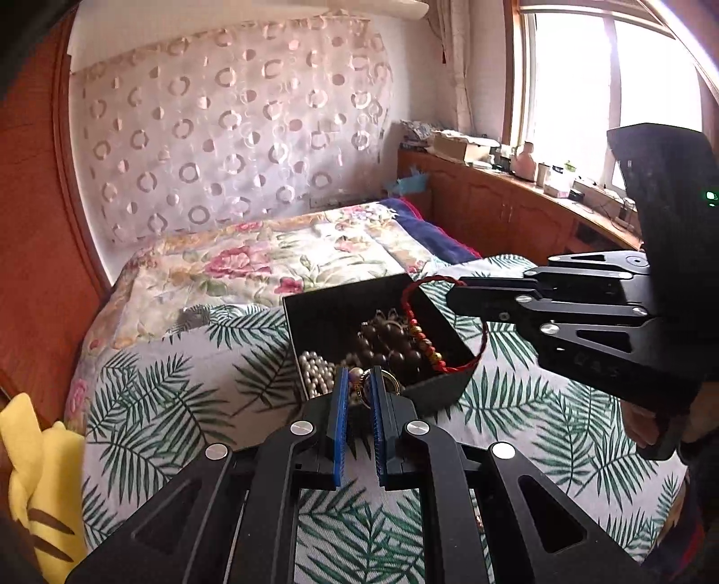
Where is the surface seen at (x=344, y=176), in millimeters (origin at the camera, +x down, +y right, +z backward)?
(-980, -112, -1937)

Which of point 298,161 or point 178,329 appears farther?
point 298,161

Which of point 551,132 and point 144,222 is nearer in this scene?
point 551,132

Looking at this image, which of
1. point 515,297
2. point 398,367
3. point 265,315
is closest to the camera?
point 515,297

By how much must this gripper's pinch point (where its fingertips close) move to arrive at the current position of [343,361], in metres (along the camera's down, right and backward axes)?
(0.017, -0.015, -0.125)

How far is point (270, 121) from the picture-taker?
4.898ft

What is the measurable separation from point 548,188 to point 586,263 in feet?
4.538

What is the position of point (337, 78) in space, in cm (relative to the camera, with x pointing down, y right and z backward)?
(-159.7, -15.1, -144.8)

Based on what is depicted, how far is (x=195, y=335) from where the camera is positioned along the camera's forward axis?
0.286 meters

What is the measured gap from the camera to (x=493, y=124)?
150.9 centimetres

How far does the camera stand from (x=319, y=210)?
2047 millimetres

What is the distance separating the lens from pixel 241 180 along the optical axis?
1.661m

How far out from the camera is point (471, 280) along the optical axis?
0.509 ft

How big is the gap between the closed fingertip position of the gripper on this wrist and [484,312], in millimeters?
72

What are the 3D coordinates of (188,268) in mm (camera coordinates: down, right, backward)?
(-149, -680, -942)

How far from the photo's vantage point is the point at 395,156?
78.80 inches

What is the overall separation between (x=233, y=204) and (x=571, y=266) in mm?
2027

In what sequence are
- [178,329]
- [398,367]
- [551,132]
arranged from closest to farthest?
[398,367]
[178,329]
[551,132]

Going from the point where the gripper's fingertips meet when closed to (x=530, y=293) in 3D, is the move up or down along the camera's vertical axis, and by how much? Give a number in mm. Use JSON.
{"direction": "up", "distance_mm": 41}

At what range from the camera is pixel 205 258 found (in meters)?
1.012

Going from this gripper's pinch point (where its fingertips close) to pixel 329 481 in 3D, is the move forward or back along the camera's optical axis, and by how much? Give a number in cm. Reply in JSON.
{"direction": "back", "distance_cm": 6.4}

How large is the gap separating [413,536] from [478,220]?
1670mm

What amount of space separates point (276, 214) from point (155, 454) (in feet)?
6.514

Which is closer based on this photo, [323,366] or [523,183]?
[323,366]

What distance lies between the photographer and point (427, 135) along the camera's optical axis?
67.66 inches

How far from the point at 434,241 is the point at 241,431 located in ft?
3.479

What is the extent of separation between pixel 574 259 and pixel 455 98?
7.013 ft
